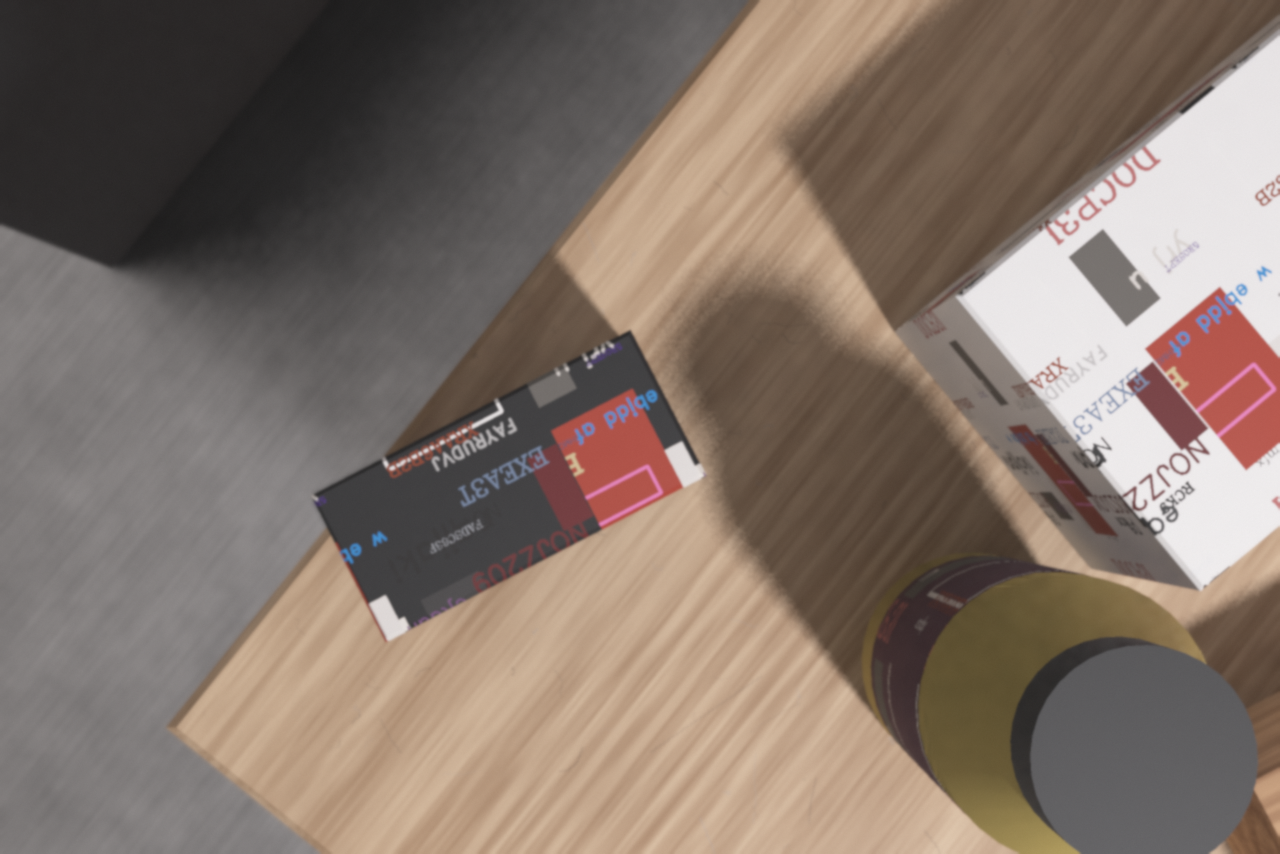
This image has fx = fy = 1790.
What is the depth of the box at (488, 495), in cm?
30.3
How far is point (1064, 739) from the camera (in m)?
0.24
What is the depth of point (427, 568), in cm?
30.2
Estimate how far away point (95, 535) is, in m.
1.16
